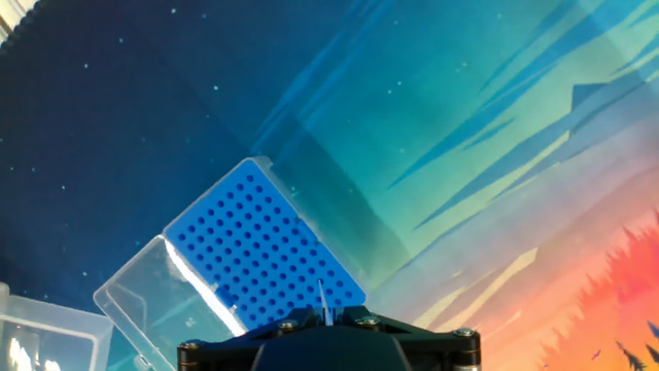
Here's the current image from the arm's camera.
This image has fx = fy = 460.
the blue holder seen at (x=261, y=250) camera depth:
0.308 metres
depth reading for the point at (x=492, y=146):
0.311 metres
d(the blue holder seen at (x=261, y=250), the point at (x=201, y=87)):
0.123 metres
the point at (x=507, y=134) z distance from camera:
0.308 metres
